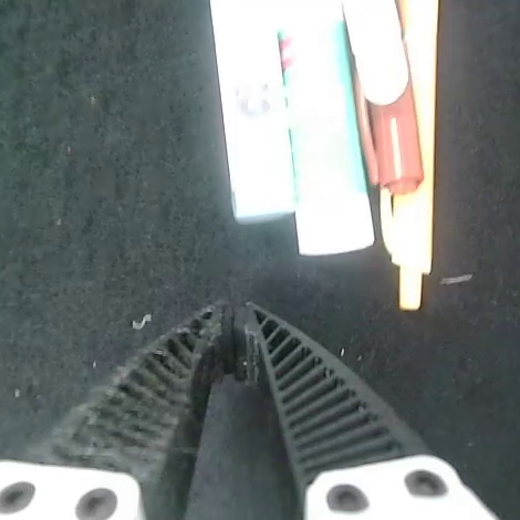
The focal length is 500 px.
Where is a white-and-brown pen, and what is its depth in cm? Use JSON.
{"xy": [390, 116], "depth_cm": 13.8}
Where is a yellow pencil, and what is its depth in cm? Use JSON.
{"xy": [414, 228], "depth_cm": 14.4}
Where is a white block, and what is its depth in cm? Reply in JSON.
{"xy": [250, 104], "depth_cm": 13.6}
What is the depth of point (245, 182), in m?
0.135
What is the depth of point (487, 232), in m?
0.149
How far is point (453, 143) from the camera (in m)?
0.150
